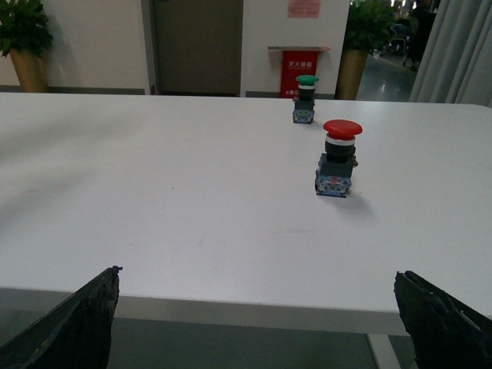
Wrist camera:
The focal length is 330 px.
Distance the end effector must still advance to draw even with the red-capped switch at (337, 159)? Roughly is fine.
~25 cm
Relative to my gripper, is the red-capped switch at (337, 159) on the left or the right?
right
